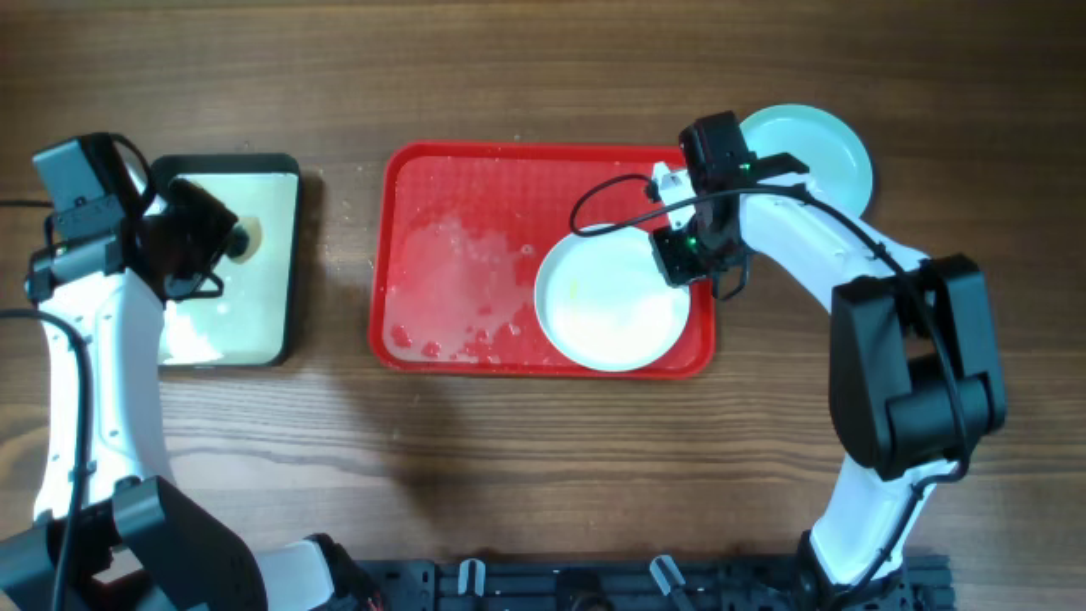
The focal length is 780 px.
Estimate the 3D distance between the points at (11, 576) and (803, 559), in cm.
62.1
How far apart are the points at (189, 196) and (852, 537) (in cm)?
63.8
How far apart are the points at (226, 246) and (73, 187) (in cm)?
16.7
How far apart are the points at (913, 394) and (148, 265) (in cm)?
52.7
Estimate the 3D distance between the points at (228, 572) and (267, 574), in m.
0.13
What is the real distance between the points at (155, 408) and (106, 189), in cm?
20.3
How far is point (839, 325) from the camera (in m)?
0.50
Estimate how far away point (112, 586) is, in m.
0.45
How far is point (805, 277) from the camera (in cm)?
59.1
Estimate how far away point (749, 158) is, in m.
0.74
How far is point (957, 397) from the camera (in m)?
0.49
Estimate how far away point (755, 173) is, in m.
0.67
